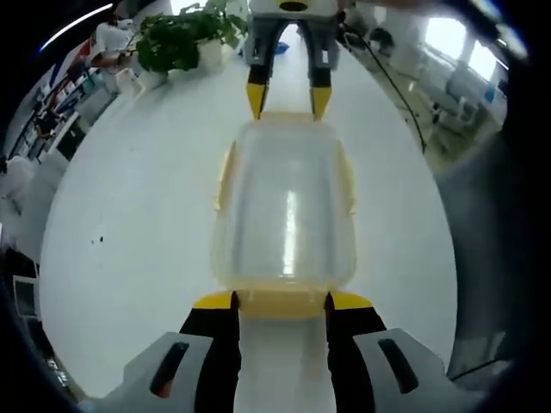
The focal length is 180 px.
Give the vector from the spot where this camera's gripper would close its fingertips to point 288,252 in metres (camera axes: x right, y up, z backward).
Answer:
(0.011, 0.006, -0.052)

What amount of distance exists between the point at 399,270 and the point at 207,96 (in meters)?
0.499

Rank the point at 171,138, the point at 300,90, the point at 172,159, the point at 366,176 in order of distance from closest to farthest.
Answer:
the point at 366,176, the point at 172,159, the point at 171,138, the point at 300,90

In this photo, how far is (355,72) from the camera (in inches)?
16.22

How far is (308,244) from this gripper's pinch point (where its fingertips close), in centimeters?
6.4

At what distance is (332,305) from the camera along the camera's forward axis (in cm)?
8.5

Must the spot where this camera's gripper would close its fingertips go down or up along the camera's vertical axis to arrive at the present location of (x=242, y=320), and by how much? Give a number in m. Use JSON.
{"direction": "down", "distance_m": 0.070}

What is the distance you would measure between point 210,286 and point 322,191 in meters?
0.167

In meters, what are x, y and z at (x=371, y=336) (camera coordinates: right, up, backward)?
(0.037, -0.052, -0.053)

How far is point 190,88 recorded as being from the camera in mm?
395

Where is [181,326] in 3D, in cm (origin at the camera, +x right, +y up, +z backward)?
(-11.7, -14.1, -15.7)

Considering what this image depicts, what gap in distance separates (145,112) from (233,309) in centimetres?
57.4

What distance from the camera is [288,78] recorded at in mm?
375

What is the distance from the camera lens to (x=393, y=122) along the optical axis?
299mm

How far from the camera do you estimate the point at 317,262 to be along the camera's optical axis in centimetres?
17.1

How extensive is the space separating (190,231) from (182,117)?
27.3 cm

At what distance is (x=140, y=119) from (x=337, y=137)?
0.508 m

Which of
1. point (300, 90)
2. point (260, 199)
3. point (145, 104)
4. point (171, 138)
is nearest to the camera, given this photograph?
point (260, 199)

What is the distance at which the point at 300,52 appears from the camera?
49.5 cm

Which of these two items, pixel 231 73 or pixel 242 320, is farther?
pixel 231 73

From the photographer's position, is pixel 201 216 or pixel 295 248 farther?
pixel 201 216

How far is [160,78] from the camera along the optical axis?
0.435m

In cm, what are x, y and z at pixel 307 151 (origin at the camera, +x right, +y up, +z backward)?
(3.6, 7.3, -23.2)

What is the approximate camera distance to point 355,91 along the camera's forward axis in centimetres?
35.0

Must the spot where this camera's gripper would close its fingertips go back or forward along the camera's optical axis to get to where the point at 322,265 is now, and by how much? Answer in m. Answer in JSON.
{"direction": "forward", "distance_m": 0.046}

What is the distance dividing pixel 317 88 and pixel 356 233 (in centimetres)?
17.3
